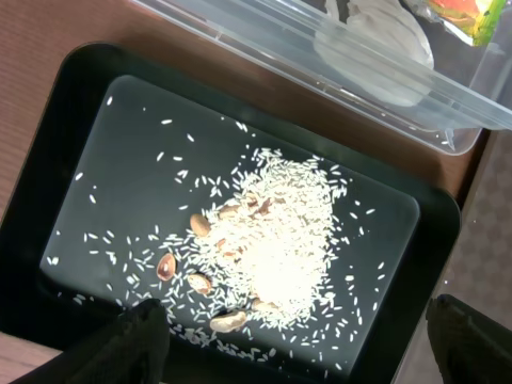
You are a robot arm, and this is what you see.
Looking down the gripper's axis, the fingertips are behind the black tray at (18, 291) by 11 cm.
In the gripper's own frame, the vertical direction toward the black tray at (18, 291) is down.
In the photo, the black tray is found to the left of the gripper.
